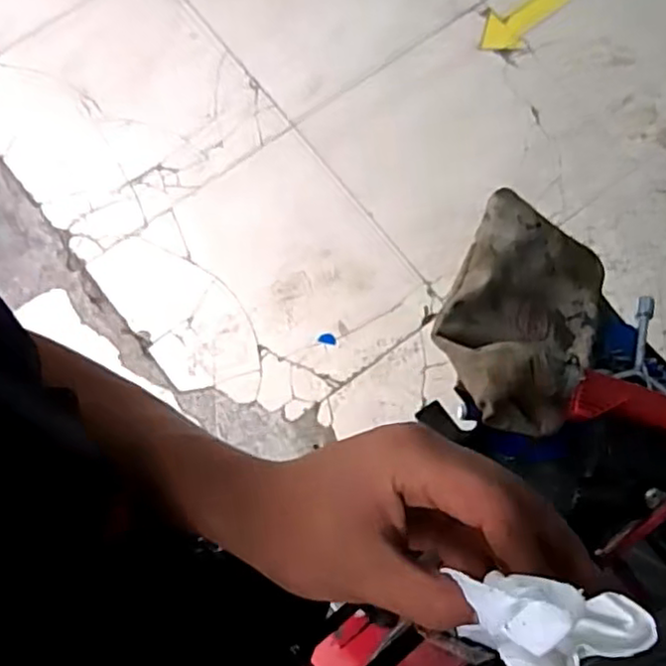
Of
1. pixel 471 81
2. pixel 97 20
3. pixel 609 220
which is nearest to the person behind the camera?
pixel 609 220

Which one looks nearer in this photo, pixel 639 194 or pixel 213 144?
pixel 639 194

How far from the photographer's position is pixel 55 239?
174.4cm

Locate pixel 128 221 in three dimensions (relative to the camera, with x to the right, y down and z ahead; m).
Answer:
(-0.473, -0.249, 1.752)

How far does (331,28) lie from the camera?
1.955m

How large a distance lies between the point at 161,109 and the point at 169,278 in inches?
17.51

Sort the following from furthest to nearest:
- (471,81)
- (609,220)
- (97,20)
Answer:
(97,20) → (471,81) → (609,220)

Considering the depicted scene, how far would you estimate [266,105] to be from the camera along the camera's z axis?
1810 millimetres

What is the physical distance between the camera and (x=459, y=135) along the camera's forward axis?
5.737ft

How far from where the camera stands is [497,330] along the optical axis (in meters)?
0.592

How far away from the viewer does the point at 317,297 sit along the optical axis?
1.631m

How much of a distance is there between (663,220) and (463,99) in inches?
23.16

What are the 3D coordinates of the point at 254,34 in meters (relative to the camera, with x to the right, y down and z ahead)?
(-0.188, -0.776, 1.997)

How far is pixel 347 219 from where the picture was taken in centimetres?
169.8

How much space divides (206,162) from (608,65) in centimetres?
103.1

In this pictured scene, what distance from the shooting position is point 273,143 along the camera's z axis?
177.5 centimetres

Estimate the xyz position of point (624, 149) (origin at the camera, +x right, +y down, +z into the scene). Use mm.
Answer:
(728, -450, 1661)

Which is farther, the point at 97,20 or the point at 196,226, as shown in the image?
the point at 97,20

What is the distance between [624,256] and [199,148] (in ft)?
3.500

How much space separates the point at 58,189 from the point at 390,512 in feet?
5.659

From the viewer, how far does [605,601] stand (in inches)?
7.77

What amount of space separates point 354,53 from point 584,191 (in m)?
0.728

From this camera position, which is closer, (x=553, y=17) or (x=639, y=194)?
(x=639, y=194)
